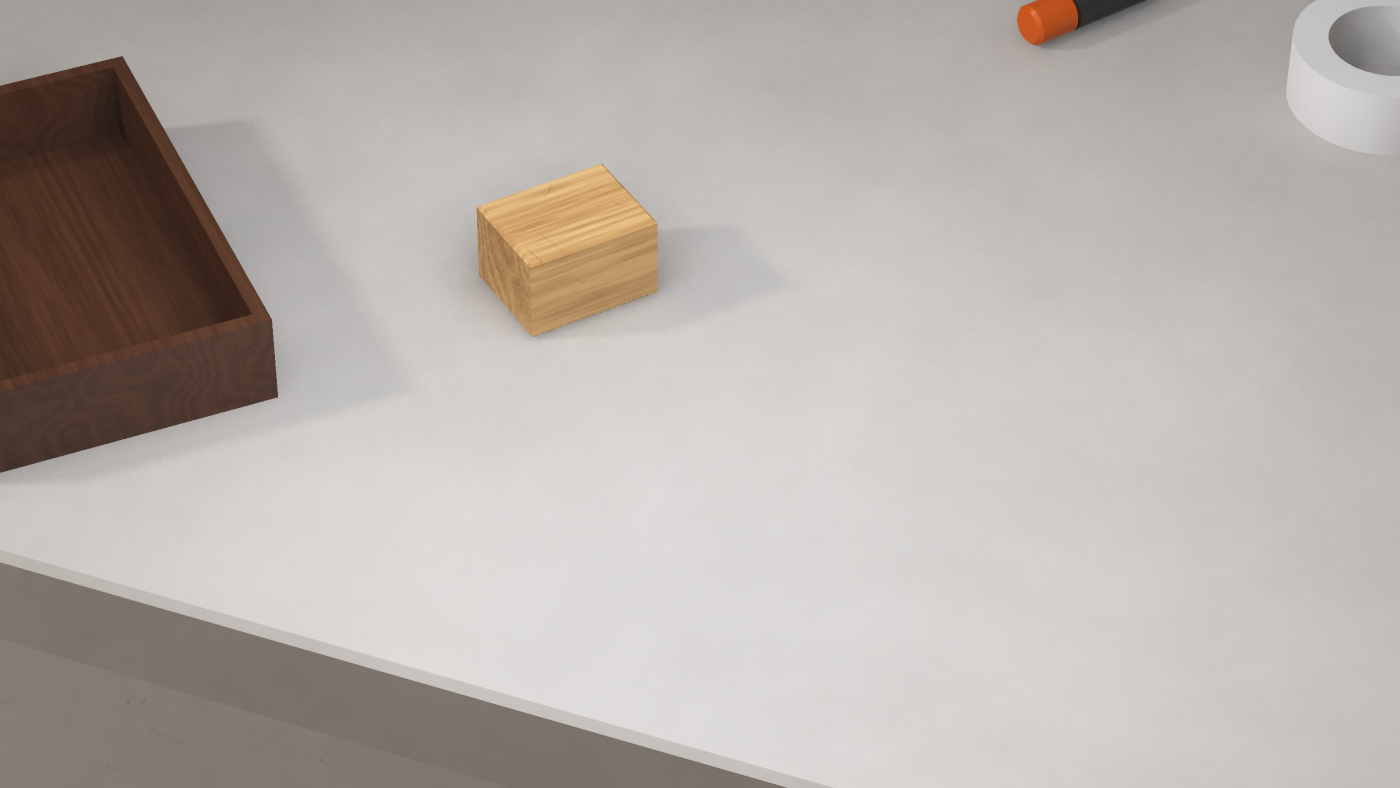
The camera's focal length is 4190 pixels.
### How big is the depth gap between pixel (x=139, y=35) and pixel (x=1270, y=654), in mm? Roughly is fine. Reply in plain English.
How much farther pixel (x=139, y=35) is than pixel (x=1270, y=654) from the camera: 183 millimeters.

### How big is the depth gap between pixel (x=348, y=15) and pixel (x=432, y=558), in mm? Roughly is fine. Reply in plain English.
How much farther pixel (x=348, y=15) is than pixel (x=432, y=558) from the camera: 167 millimeters.

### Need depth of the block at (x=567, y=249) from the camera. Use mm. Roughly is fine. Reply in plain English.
Measured from the camera, the block at (x=567, y=249) is 1033 millimeters away.

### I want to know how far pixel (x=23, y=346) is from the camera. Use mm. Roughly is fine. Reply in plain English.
From the lens, pixel (x=23, y=346) is about 1036 millimeters away.

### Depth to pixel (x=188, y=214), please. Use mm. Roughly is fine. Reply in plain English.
From the viewpoint of this photo, pixel (x=188, y=214) is 1049 millimeters away.

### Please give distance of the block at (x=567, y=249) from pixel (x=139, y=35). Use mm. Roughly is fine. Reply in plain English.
As the crow flies, the block at (x=567, y=249) to pixel (x=139, y=35) is 173 millimeters.

